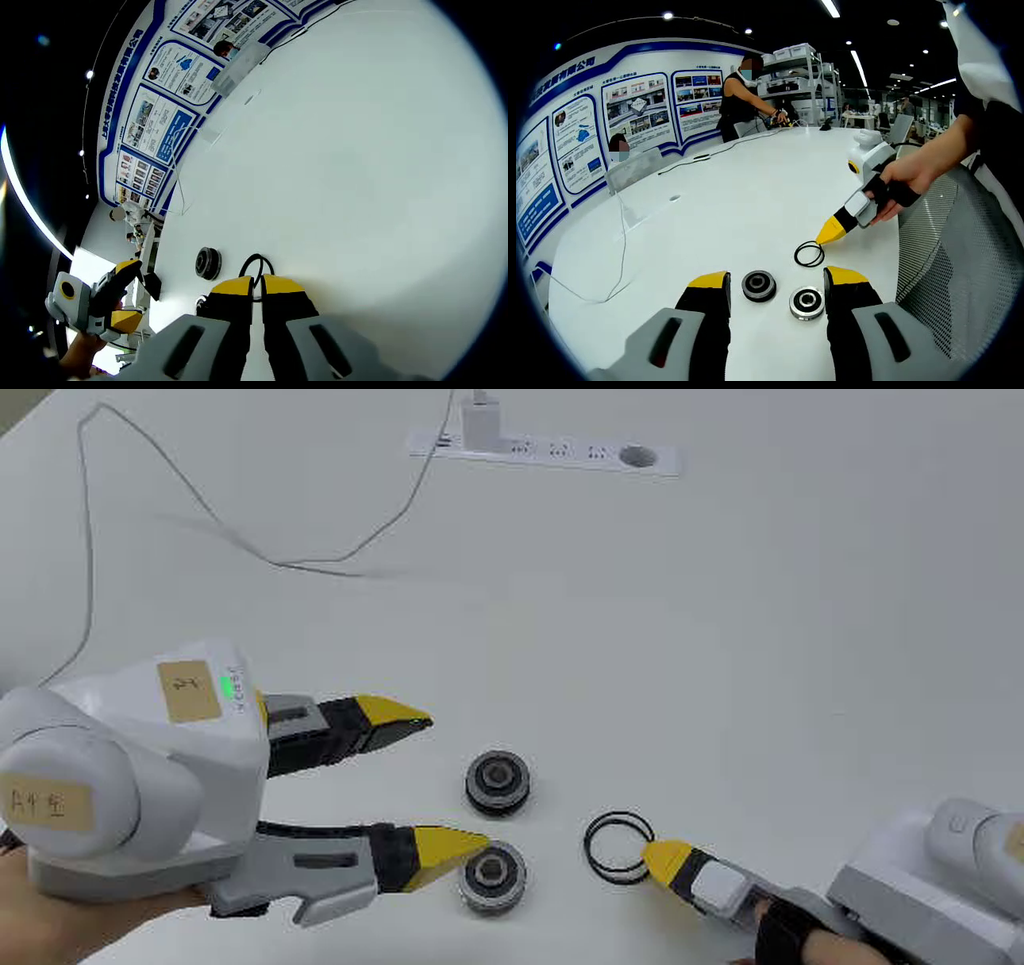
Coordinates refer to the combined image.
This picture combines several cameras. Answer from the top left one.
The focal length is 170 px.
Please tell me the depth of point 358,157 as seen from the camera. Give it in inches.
4.3 in
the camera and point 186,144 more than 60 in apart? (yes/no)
Yes
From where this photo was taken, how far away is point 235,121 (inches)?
17.6 in
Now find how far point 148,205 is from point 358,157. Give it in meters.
4.142 m
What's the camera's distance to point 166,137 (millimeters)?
2197 mm
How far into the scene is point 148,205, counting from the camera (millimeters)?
3311 mm
